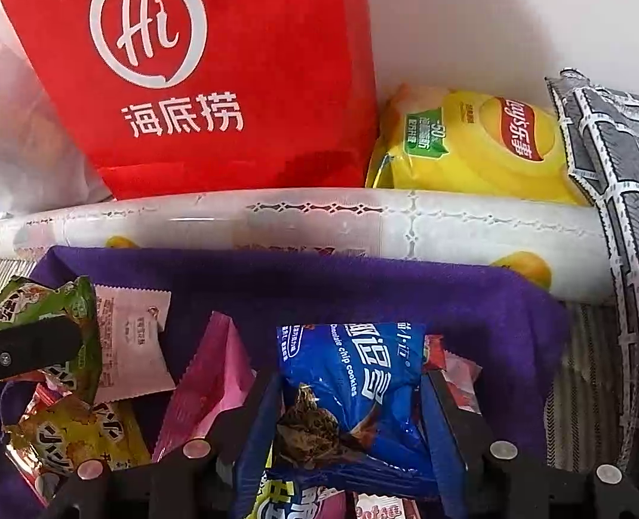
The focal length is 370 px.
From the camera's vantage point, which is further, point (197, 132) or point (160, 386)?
point (197, 132)

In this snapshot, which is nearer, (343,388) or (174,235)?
(343,388)

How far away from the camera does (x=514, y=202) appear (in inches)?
7.07

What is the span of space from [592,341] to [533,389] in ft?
0.270

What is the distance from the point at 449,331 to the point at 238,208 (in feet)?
0.429

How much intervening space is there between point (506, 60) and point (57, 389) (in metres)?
0.388

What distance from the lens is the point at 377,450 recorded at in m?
0.096

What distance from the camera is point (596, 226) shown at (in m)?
0.163

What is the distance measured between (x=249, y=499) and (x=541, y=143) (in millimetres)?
269

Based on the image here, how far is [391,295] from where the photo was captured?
0.187m

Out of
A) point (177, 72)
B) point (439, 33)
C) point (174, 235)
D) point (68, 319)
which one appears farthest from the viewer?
point (439, 33)

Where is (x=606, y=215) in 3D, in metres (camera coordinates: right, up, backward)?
(0.161, 0.029, -0.161)

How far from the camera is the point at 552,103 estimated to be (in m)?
0.223

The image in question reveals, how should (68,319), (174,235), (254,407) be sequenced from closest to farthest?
1. (254,407)
2. (68,319)
3. (174,235)

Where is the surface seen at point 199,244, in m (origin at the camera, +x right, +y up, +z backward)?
(-0.071, 0.009, -0.209)

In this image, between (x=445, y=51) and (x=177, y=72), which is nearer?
(x=177, y=72)

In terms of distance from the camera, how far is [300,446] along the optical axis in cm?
10.2

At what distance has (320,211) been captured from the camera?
19.0 centimetres

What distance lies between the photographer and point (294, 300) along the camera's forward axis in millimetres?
206

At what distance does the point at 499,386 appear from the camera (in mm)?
146

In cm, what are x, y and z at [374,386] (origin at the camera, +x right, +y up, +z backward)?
(1.6, -3.8, -10.5)

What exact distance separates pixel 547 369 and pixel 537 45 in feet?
0.790

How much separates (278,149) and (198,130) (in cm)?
5.4
